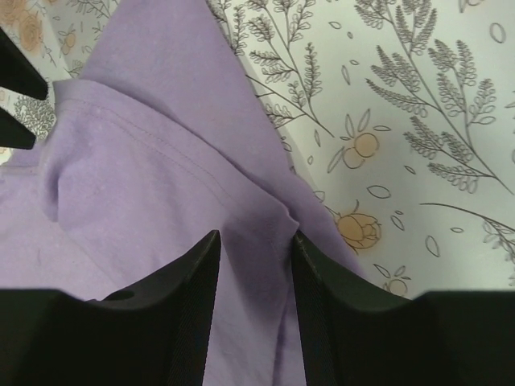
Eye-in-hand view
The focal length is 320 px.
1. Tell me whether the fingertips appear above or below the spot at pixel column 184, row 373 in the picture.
above
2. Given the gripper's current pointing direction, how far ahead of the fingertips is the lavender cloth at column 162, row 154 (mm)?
~46 mm
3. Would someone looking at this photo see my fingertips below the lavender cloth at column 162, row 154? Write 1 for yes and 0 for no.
1
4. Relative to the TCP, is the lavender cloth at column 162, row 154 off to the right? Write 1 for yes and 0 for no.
0
